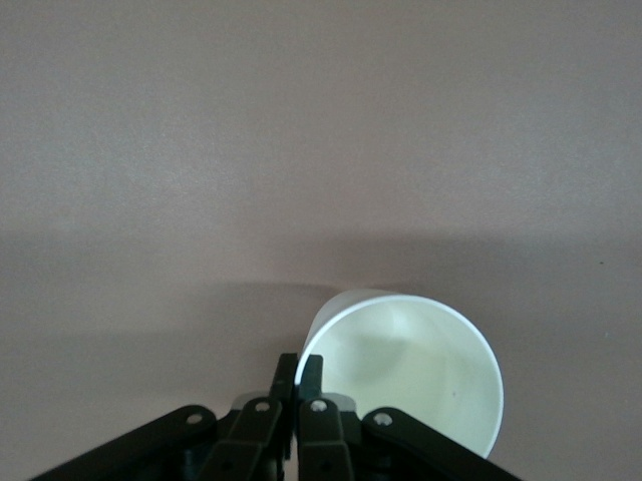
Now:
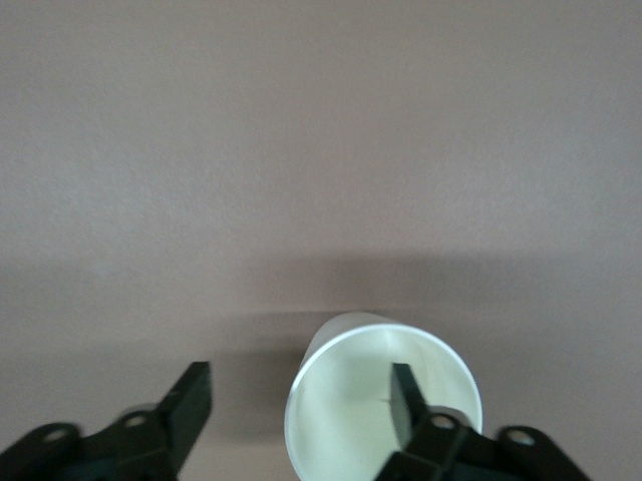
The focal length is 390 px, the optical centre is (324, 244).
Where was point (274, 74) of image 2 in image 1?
[228, 39]
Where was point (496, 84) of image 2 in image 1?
[451, 51]
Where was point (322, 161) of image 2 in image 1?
[275, 127]
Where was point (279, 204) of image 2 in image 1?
[233, 168]
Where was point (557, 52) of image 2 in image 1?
[516, 19]
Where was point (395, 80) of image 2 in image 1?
[349, 46]
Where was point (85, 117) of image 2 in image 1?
[45, 79]
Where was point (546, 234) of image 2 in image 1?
[496, 203]
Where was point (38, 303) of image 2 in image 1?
[5, 257]
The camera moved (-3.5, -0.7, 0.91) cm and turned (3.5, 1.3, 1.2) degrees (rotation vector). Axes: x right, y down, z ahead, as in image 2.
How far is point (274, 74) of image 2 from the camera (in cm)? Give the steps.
Same point in image 1: (228, 39)
Lens distortion: small
With the camera's turn undone = (228, 39) rotated by (-3.5, -1.3, -1.2) degrees = (218, 69)
Disparity in x = 218 - 274 = -56 px
Pixels from centre = 218 - 324 = -106 px
Depth = (focal length * move right - pixels from centre * move ahead) / disparity = (390 * (-3.5) - (-106) * 0.91) / (-56) = (-1365 - (-96.46)) / (-56) = -1268.54 / (-56) = 22.7 cm
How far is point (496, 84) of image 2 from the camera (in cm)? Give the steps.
Same point in image 1: (451, 51)
Lens distortion: small
With the camera's turn undone = (451, 51) rotated by (-3.5, -1.3, -1.2) degrees = (434, 79)
Disparity in x = 434 - 496 = -62 px
Pixels from centre = 434 - 324 = 110 px
Depth = (focal length * move right - pixels from centre * move ahead) / disparity = (390 * (-3.5) - 110 * 0.91) / (-62) = (-1365 - 100.1) / (-62) = -1465.1 / (-62) = 23.6 cm
